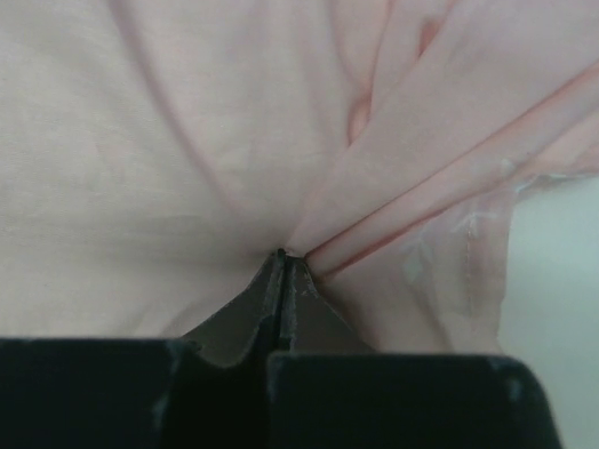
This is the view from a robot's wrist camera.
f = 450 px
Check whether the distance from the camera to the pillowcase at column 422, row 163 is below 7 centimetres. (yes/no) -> no
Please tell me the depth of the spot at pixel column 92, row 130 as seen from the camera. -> 14.7 centimetres
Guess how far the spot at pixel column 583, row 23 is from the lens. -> 15.6 centimetres
